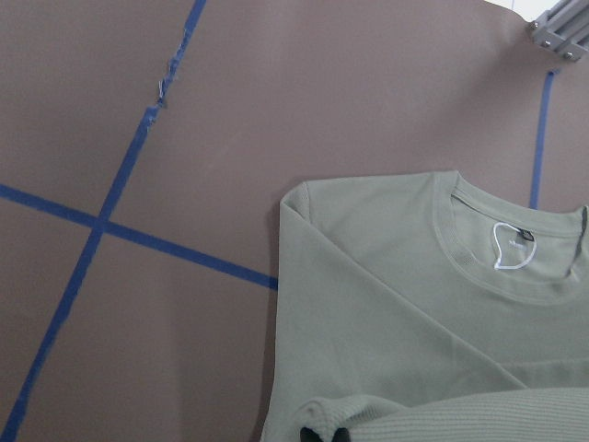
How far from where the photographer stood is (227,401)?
1.122 ft

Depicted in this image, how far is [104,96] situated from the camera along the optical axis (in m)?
0.38

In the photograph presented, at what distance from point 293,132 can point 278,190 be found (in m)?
0.06

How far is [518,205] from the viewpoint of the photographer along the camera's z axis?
0.46 metres

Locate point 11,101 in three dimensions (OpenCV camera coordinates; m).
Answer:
(-0.238, -0.102, 0.358)

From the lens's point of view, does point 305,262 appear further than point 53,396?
Yes

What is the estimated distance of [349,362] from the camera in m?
0.37

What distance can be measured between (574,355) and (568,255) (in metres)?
0.10

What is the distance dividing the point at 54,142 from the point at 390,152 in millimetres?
309

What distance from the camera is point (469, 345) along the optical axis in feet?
1.32

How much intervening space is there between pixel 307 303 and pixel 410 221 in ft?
0.44

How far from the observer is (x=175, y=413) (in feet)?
1.09

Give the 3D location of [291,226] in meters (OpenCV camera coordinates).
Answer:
(-0.003, 0.002, 0.391)

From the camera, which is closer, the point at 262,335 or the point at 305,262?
the point at 262,335

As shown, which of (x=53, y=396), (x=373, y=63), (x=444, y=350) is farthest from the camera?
(x=373, y=63)

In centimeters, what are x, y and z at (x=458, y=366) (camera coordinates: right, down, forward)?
(15.1, 13.1, 39.4)

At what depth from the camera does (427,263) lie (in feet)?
1.36

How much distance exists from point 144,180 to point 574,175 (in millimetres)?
466

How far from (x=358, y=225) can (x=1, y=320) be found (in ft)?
0.99

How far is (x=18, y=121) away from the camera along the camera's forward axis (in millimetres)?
355

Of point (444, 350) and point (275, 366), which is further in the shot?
point (444, 350)

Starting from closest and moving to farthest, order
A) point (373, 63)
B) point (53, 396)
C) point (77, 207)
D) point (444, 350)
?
point (53, 396) → point (77, 207) → point (444, 350) → point (373, 63)

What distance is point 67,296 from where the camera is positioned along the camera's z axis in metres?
0.33
